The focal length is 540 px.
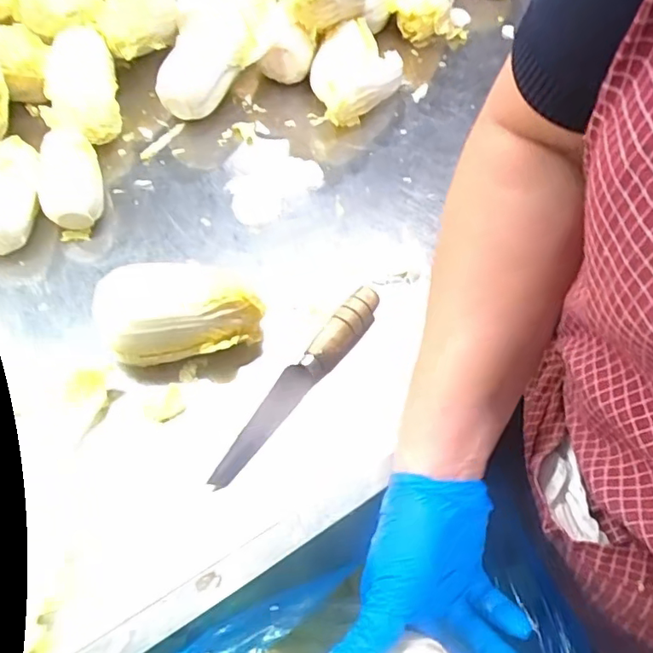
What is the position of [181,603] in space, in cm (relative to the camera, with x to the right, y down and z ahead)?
(-8.7, 16.6, 32.6)

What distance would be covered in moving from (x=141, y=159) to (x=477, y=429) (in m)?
0.442

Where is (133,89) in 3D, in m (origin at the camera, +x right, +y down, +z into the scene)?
(-0.222, -0.273, 0.623)

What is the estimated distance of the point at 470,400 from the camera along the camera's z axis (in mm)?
318

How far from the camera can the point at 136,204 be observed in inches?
20.94

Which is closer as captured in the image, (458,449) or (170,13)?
(458,449)

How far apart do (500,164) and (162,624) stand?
33.4 centimetres

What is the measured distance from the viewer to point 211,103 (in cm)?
59.1

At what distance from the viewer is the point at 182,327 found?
407 millimetres

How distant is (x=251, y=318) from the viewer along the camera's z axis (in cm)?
43.1

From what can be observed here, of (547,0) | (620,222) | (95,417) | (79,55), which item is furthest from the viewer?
(79,55)

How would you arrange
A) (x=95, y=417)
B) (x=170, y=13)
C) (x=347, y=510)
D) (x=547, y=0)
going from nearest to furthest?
(x=547, y=0)
(x=347, y=510)
(x=95, y=417)
(x=170, y=13)

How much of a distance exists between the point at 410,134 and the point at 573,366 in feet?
1.363

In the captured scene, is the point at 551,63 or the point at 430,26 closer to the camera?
the point at 551,63

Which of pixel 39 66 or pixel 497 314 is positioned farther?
pixel 39 66

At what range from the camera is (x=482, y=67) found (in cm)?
70.1

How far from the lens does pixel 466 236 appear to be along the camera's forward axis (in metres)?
0.325

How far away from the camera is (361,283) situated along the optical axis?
0.506 meters

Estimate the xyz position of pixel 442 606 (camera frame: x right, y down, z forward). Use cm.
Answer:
(6.9, 16.7, 32.3)

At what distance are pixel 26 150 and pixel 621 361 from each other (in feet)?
1.690

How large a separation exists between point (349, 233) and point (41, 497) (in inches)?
13.64

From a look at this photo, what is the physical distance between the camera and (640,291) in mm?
198

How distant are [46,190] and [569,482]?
487 mm
